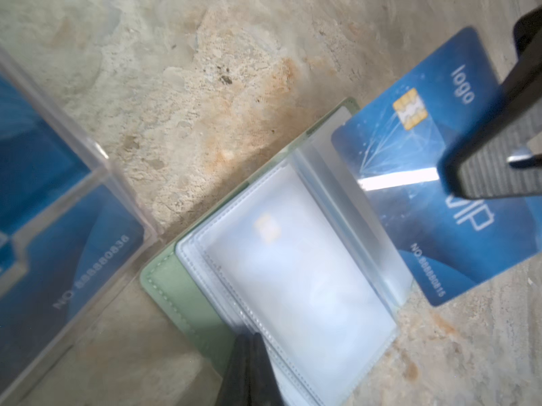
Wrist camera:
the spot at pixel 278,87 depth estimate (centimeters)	14.1
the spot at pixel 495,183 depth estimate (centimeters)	8.9
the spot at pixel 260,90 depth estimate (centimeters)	13.4
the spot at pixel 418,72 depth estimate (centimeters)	8.8
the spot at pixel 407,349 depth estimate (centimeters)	14.0
